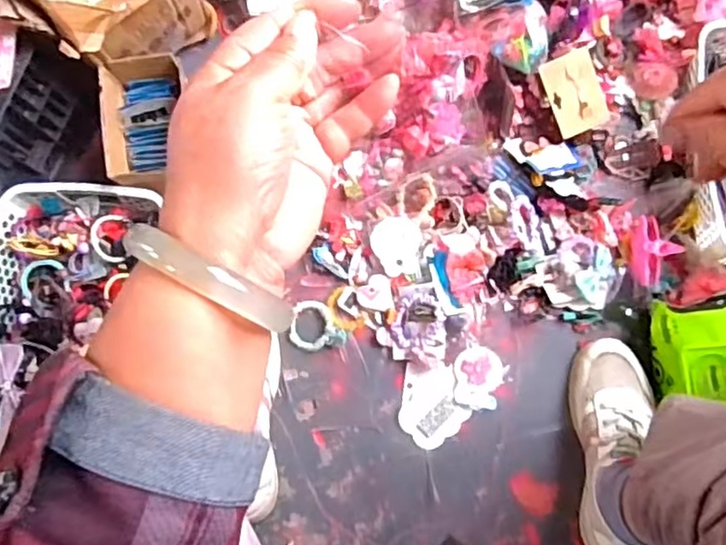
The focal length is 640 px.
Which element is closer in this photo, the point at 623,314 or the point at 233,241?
the point at 233,241

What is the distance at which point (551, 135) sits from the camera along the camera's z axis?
823 mm

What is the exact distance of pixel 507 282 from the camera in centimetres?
78.1

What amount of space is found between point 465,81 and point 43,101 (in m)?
0.496

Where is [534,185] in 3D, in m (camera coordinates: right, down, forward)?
(0.212, -0.108, 0.787)

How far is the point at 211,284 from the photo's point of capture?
0.244 metres

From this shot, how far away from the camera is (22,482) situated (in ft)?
0.759

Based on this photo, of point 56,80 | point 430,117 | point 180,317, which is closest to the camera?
point 180,317

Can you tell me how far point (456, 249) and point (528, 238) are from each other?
90 mm

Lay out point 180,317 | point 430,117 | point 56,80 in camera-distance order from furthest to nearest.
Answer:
point 56,80 → point 430,117 → point 180,317

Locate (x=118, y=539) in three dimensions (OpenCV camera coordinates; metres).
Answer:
(-0.087, 0.095, 0.234)

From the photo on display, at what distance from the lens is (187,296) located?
24.3 cm

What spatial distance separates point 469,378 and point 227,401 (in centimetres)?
54.8

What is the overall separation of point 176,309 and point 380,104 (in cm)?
13.0

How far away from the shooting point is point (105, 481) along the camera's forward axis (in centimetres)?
23.5

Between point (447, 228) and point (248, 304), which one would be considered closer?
point (248, 304)

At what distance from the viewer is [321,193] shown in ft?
0.969

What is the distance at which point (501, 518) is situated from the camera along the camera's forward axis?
2.468 ft

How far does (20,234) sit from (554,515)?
70.1 cm

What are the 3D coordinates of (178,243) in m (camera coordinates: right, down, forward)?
(-0.070, -0.011, 0.245)

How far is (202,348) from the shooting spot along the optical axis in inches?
9.68

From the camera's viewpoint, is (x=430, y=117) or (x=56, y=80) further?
(x=56, y=80)

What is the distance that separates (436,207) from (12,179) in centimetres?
50.2
